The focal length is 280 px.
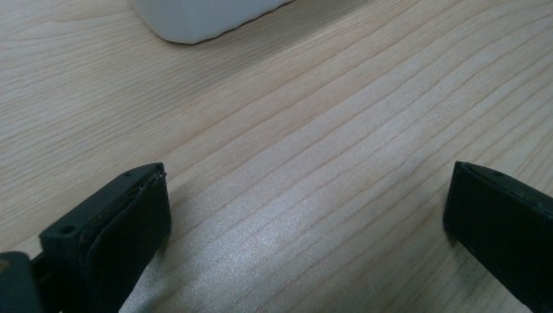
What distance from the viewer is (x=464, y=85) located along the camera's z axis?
0.12 metres

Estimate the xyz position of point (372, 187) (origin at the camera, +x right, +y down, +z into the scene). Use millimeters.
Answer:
(35, 11, 104)

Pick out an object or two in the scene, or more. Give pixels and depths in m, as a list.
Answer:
- container (196, 16): 0.120 m

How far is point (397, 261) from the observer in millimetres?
92

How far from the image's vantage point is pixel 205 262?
9.3 cm

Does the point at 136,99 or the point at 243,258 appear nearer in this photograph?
the point at 243,258

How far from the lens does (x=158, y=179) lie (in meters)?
0.08

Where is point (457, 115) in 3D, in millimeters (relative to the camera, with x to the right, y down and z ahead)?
(75, -17, 117)

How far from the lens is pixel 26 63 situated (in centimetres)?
13.3

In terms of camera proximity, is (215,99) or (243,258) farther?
(215,99)

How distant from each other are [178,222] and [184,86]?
6.0 centimetres

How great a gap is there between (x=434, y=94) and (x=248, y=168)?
8.6cm

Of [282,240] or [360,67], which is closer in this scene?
[282,240]

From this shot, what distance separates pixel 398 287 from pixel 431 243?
19 mm

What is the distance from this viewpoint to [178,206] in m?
0.10

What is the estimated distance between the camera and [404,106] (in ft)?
0.39

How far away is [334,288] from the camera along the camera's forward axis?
0.09m
